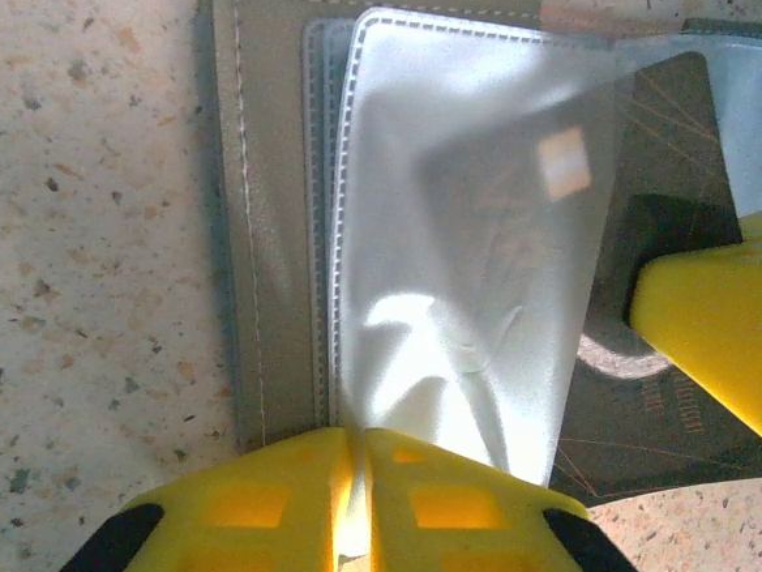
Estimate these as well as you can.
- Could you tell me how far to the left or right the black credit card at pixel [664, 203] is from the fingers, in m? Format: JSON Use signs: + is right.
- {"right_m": 0.064}
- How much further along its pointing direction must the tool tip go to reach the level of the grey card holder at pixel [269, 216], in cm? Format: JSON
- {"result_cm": 1.1}
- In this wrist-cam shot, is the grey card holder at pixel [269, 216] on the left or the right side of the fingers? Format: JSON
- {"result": "left"}
